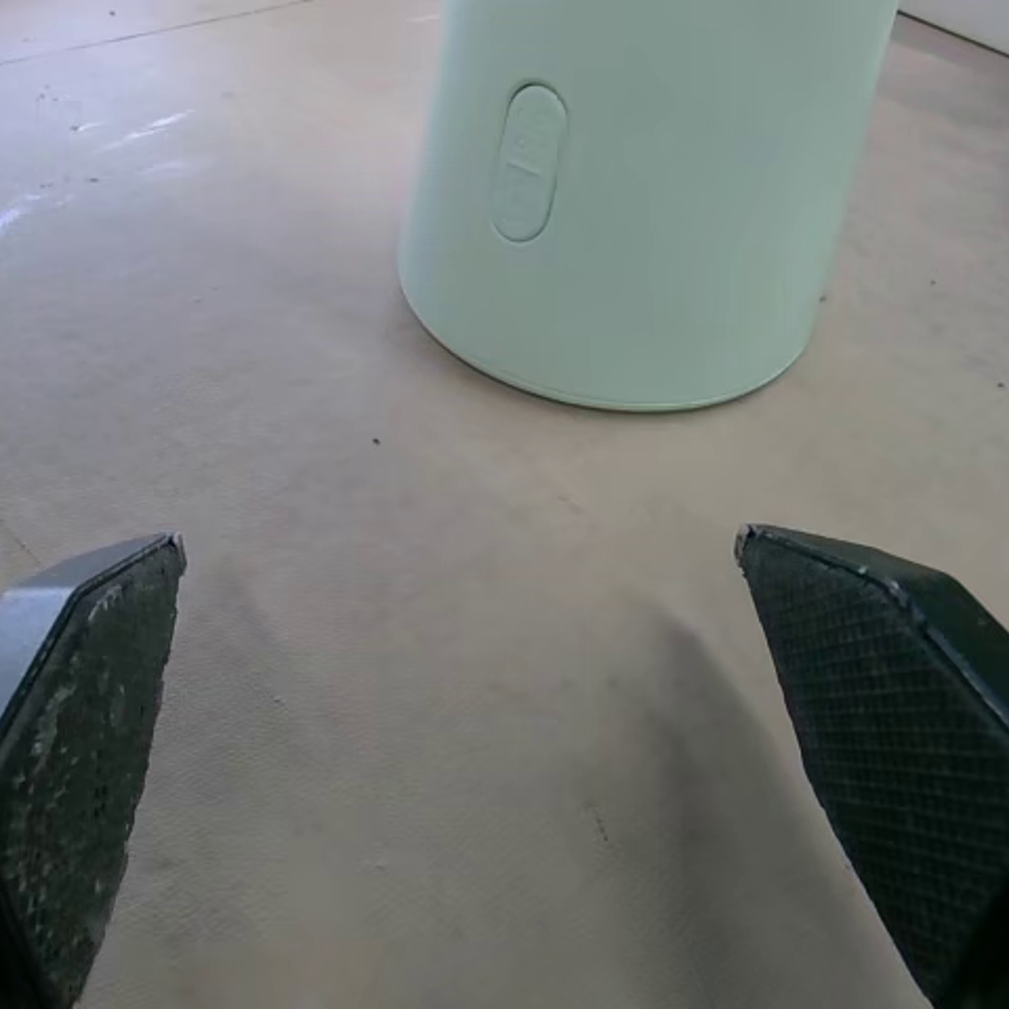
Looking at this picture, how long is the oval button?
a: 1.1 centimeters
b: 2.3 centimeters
b: 2.3 centimeters
